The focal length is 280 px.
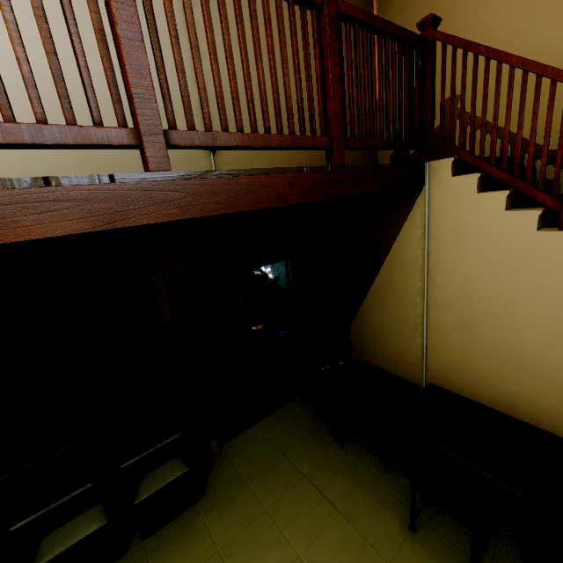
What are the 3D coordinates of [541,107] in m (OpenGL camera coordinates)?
(2.65, 1.77, -2.87)

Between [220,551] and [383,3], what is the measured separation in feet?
21.3

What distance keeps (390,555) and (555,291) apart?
2404 mm

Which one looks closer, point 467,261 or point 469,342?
point 467,261

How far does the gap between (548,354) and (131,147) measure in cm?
302

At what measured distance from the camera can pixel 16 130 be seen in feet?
3.10

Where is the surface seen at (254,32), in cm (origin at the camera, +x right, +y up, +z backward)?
(-13, 125, -141)

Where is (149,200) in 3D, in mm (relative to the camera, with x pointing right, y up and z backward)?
(-565, 347, -1201)

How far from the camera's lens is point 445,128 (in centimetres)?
358

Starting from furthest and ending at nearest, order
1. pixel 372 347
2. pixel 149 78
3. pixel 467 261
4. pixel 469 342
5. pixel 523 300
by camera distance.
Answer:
1. pixel 372 347
2. pixel 469 342
3. pixel 467 261
4. pixel 523 300
5. pixel 149 78

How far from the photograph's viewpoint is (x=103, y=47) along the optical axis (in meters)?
1.06

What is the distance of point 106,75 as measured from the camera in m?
1.08

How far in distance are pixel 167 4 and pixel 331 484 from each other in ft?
12.4

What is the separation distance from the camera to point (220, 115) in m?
1.38

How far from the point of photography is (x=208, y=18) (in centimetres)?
127

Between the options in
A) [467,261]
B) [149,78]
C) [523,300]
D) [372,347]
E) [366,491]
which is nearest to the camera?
[149,78]

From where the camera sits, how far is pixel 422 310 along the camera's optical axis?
9.33ft

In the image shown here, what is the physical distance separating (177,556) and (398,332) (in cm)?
294

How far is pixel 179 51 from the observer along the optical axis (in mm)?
1222

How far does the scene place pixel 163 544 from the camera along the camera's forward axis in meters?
2.55

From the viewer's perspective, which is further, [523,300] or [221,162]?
[221,162]

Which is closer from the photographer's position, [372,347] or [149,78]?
[149,78]

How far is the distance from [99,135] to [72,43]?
31cm
